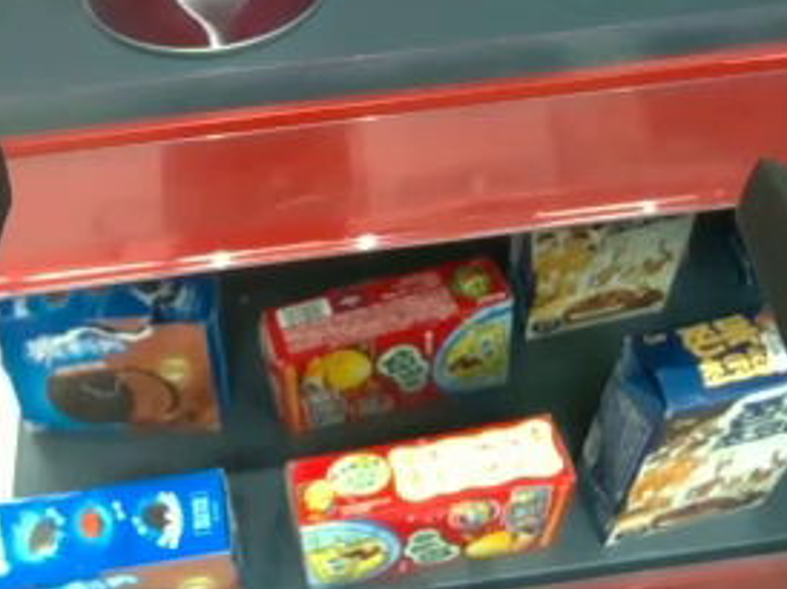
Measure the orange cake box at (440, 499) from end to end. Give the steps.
Physical span: about 13.2 cm
Edges: (298, 526), (572, 476)
Apparent span = sqrt((572 - 298)^2 + (526 - 476)^2) = 279 px
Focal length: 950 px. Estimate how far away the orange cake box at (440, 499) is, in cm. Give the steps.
Distance = focal length * physical span / apparent span = 950 * 13.2 / 279 = 44.9 cm
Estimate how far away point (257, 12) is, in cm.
20.7
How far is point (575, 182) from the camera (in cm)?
21.7
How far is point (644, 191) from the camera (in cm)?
22.0
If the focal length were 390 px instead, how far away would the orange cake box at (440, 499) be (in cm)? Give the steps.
Distance = focal length * physical span / apparent span = 390 * 13.2 / 279 = 18.5 cm
